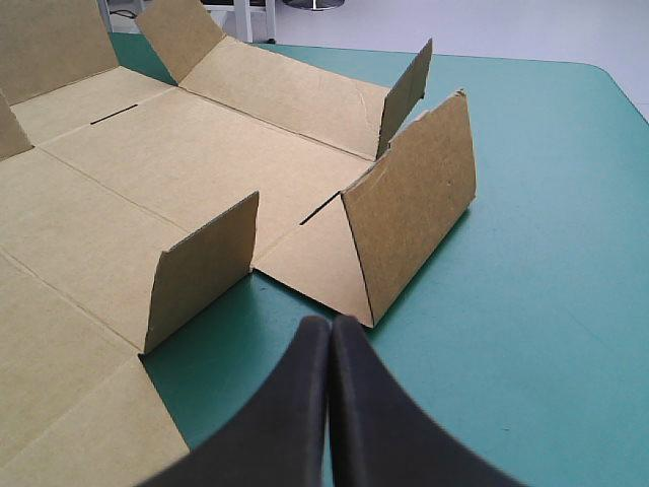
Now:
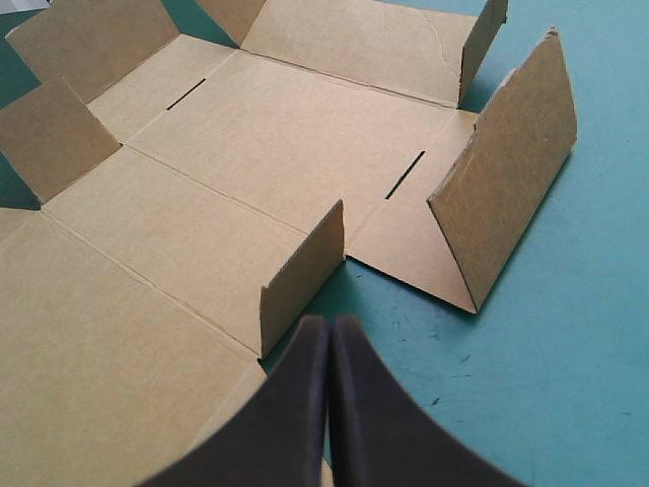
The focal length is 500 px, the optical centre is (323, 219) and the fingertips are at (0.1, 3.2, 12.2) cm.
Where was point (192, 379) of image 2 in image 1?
[57, 370]
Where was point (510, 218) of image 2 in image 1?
[413, 244]
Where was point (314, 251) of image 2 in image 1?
[223, 237]
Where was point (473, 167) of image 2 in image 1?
[384, 180]
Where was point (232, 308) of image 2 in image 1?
[121, 305]
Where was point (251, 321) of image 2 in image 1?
[140, 318]
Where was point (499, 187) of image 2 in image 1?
[405, 209]
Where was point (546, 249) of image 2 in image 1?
[441, 282]
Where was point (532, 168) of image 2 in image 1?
[436, 206]
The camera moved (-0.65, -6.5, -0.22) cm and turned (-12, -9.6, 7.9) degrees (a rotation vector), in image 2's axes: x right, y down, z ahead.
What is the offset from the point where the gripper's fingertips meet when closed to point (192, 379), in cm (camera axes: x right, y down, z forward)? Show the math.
Match in image 1: (57, 370)
Lens distortion: small
With the camera's turn undone = (57, 370) rotated by (12, 9.6, -7.9) degrees = (179, 281)
Shift in y = 281 − 379 = -98 px
Pixels from centre = 281 − 219 = 62 px
Depth = (focal length × move down − pixels from centre × move ahead) / shift = (500 × (-6.5) − 62 × (-0.22)) / (-98) = (-3250 − (-13.64)) / (-98) = -3236.36 / (-98) = 33.0 cm
Right of the camera = (x − centre x) × depth / focal length = (192 − 323) × 33.0 / 500 = -8.6 cm
Down from the camera = (y − centre y) × depth / focal length = (379 − 219) × 33.0 / 500 = 10.6 cm
Offset = (right, down, depth) − fingertips = (-8.6, 10.6, 33.0) − (0.1, 3.2, 12.2) = (-8.7, 7.4, 20.8) cm
Is that point where the fingertips would close? no
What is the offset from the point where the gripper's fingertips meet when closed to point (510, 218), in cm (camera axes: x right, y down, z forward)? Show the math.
Match in image 1: (413, 244)
Lens distortion: small
With the camera's turn undone = (413, 244) rotated by (12, 9.6, -7.9) degrees = (500, 118)
Shift in y = 118 − 218 = -100 px
Pixels from centre = 118 − 219 = -101 px
Depth = (focal length × move down − pixels from centre × move ahead) / shift = (500 × (-6.5) − (-101) × (-0.22)) / (-100) = (-3250 − 22.22) / (-100) = -3272.22 / (-100) = 32.7 cm
Right of the camera = (x − centre x) × depth / focal length = (510 − 323) × 32.7 / 500 = 12.2 cm
Down from the camera = (y − centre y) × depth / focal length = (218 − 219) × 32.7 / 500 = -0.1 cm
Offset = (right, down, depth) − fingertips = (12.2, -0.1, 32.7) − (0.1, 3.2, 12.2) = (12.1, -3.3, 20.5) cm
Is that point where the fingertips would close? no
